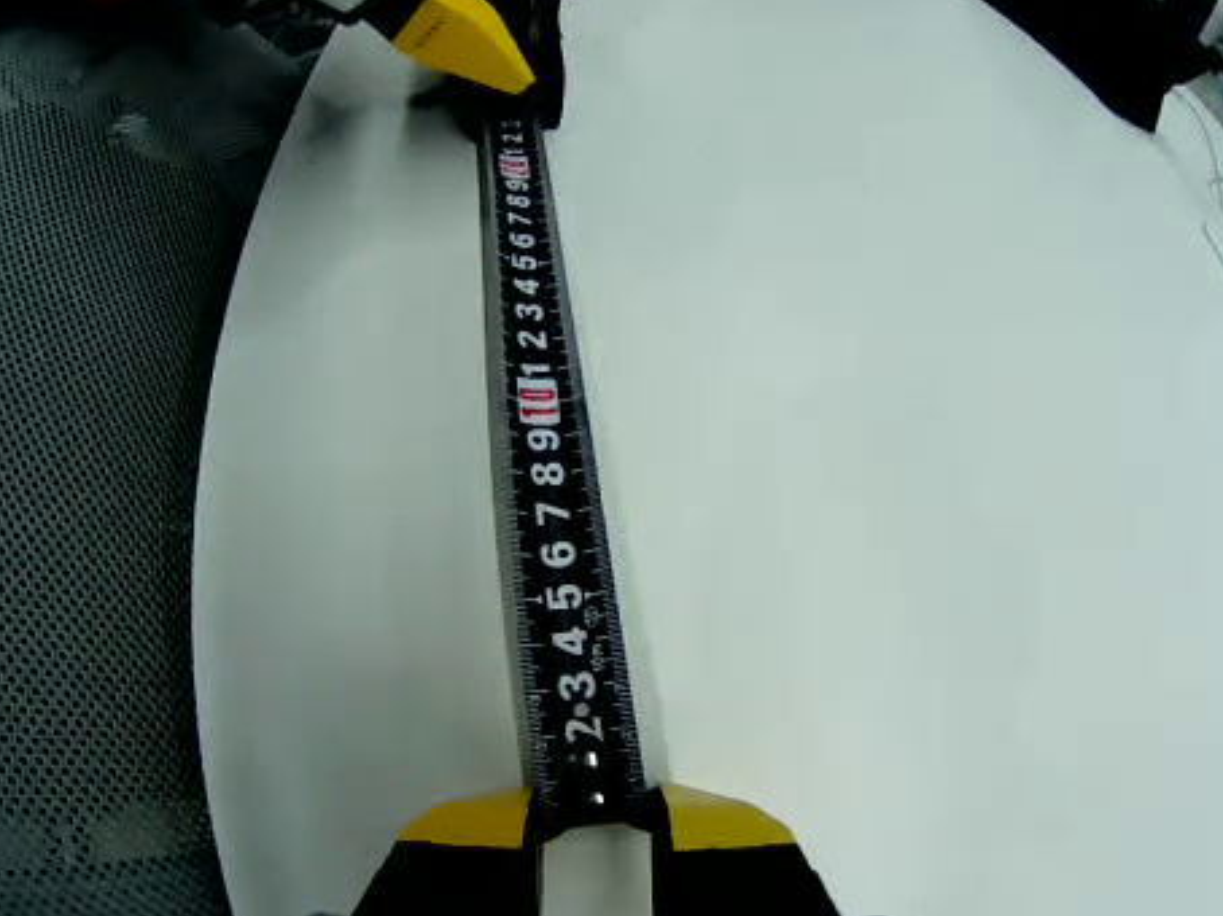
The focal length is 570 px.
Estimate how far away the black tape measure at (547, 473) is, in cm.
13.5
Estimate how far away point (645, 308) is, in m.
0.16
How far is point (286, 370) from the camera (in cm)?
16.3
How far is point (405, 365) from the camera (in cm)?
16.0
